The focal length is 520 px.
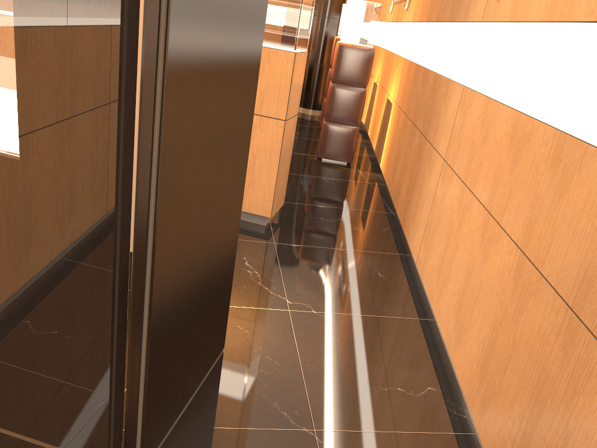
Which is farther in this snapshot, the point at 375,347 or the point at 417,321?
the point at 417,321

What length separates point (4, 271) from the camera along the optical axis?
0.40m

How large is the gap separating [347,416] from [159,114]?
2.11 m

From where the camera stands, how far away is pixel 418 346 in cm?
310

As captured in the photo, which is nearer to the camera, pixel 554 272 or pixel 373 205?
pixel 554 272

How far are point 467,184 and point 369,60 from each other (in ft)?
12.3

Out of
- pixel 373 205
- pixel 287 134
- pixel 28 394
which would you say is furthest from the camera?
pixel 373 205

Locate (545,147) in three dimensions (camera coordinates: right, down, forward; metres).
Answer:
(1.02, -0.31, 2.14)

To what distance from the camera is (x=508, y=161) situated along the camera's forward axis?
2499 millimetres

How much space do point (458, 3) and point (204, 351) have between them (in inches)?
149

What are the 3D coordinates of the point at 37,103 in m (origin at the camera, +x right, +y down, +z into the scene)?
(-0.21, -0.10, 0.41)

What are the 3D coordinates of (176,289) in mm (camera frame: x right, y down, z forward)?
(-200, 107, 849)

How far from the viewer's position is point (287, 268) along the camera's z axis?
149 inches

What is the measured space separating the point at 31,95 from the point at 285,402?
2.28 m

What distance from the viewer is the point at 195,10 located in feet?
2.23

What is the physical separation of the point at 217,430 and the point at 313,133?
6.65m

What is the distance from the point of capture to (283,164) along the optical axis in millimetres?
4309

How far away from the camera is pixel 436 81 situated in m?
4.30

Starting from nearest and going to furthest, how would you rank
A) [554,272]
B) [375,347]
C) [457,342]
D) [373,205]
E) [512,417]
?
[554,272] → [512,417] → [457,342] → [375,347] → [373,205]

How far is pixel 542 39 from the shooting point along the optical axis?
2.36 m

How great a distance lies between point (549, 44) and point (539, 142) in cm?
46

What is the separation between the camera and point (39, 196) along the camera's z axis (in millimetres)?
438

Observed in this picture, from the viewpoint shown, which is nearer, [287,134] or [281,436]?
[281,436]
